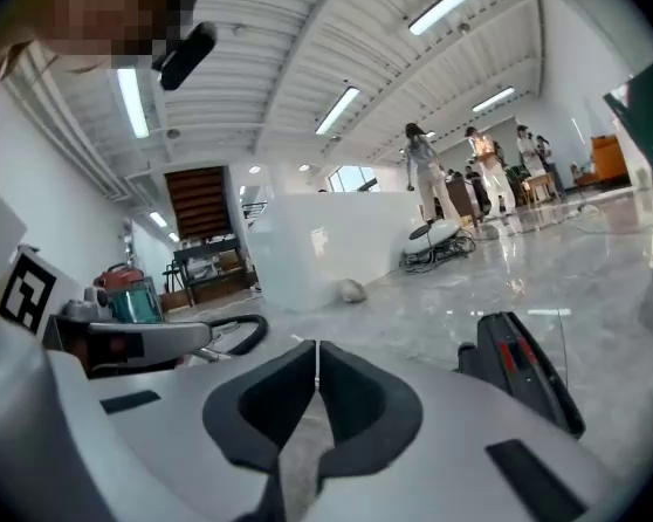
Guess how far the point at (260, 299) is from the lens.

150 centimeters

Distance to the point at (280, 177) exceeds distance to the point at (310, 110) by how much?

88 centimeters

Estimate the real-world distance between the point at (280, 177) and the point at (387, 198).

306 centimeters

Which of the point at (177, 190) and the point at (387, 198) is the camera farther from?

the point at (177, 190)

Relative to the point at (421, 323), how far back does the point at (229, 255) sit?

254 centimeters

